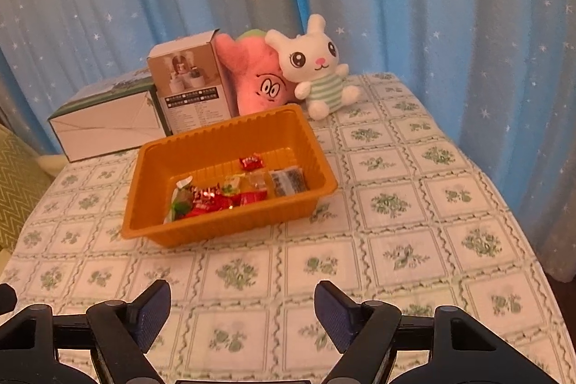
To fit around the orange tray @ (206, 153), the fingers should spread 274 mm.
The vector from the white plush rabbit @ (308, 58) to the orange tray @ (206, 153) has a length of 250 mm.
